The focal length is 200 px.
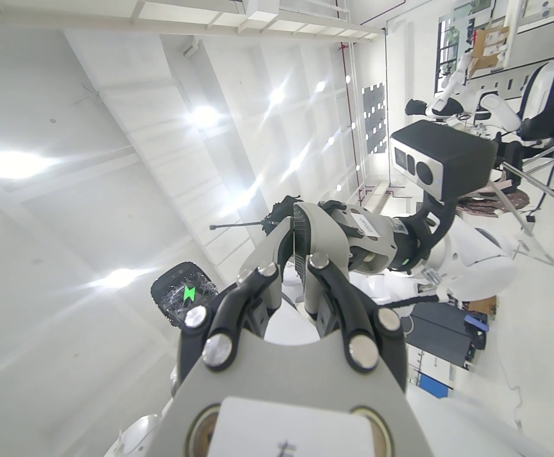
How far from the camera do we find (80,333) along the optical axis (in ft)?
6.880

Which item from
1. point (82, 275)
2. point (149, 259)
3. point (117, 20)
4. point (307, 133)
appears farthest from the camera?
point (307, 133)

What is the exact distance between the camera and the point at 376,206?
21.865ft

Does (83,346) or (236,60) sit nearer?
(83,346)

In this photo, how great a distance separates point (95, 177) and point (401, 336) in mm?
3105

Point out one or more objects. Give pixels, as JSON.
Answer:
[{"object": "zip tie", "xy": [236, 226]}]

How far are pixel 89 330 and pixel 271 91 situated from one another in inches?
173.95

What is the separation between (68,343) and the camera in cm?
201.8

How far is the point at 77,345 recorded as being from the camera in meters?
2.079

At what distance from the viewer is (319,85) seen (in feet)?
16.215

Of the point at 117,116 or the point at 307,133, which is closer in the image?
the point at 117,116

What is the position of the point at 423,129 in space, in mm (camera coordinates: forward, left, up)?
(158, -106, 69)

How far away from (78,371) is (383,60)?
8.713 metres

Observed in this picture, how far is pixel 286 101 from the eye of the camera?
13.479 ft

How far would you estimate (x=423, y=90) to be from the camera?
17.259 ft

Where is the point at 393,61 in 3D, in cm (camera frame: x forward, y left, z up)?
(544.0, -280.8, 429.0)

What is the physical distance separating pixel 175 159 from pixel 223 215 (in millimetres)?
1090

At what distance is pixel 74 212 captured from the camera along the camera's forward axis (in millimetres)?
2035
